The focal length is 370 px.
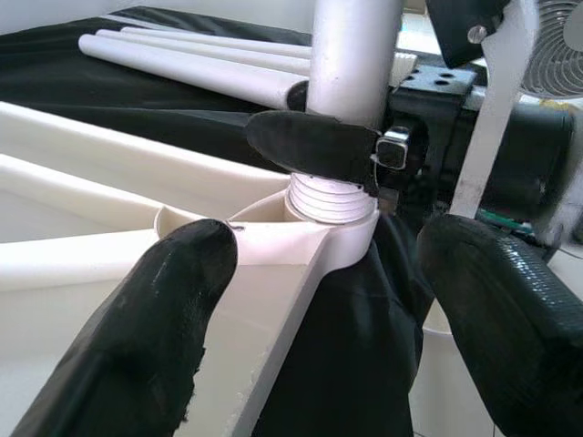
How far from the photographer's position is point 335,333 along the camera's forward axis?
0.195 meters

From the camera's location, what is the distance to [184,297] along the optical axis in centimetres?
7.0

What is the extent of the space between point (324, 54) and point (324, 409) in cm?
15.3

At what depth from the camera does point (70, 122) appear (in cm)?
27.1

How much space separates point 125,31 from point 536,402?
2.291ft

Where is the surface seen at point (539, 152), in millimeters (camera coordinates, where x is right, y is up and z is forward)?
(84, 22, 126)

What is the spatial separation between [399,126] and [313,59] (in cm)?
5.4

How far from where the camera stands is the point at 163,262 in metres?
0.071

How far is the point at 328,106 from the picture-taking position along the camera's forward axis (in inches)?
6.38

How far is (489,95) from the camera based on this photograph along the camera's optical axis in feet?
0.374

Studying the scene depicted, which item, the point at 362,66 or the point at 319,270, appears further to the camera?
the point at 319,270

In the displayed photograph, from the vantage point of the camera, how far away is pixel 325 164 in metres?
0.153

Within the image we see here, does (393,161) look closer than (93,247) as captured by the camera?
Yes

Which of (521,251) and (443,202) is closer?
(521,251)

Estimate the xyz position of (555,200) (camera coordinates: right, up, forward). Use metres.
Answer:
(0.090, 0.006, 0.127)

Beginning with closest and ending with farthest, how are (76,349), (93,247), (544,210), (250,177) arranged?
(76,349) < (544,210) < (93,247) < (250,177)

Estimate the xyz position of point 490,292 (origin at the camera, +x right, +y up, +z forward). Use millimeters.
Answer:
(37, -14, 69)

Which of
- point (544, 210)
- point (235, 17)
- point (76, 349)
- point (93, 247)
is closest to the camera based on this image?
point (76, 349)

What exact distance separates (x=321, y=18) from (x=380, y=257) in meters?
0.146

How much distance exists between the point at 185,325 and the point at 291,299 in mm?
122

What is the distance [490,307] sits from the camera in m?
0.069

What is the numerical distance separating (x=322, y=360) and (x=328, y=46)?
0.473 feet

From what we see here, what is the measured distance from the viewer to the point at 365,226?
0.218 meters
